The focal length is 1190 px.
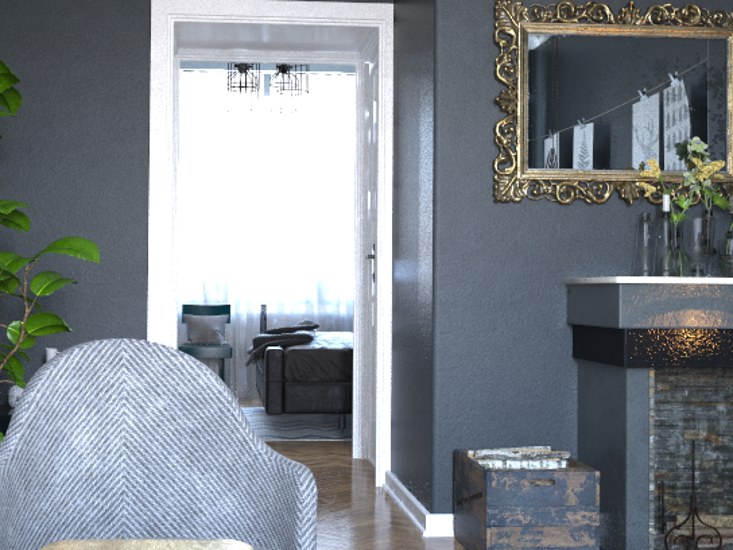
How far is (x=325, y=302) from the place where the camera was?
33.3ft

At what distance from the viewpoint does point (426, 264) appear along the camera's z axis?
4689 millimetres

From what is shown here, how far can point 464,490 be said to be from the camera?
4.31 meters

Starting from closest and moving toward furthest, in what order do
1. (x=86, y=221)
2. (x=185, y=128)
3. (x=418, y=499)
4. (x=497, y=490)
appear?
(x=497, y=490) → (x=418, y=499) → (x=86, y=221) → (x=185, y=128)

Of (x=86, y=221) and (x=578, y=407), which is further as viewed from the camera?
(x=86, y=221)

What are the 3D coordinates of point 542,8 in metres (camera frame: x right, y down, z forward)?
(0.67, -1.02, 4.60)

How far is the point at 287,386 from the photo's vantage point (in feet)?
24.0

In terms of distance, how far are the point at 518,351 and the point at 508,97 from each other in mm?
962

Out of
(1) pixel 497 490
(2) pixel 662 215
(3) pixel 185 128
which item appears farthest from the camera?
(3) pixel 185 128

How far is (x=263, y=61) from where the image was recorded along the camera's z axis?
6.55 meters

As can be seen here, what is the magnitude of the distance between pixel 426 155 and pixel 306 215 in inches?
217

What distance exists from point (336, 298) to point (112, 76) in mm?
4849

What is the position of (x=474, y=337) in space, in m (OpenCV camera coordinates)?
(0.41, 0.24, 4.55)

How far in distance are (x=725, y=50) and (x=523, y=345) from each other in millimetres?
1386

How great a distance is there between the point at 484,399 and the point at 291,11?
84.6 inches

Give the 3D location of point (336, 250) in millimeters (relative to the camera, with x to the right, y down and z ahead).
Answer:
(-260, -212, 10150)

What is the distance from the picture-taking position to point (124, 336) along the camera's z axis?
5.51m

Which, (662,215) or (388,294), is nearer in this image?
(662,215)

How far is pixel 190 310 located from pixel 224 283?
0.37m

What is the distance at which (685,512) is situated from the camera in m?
4.60

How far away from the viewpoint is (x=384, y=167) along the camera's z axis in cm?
564

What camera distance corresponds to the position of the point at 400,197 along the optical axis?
5.37m

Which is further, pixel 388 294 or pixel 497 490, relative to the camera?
pixel 388 294
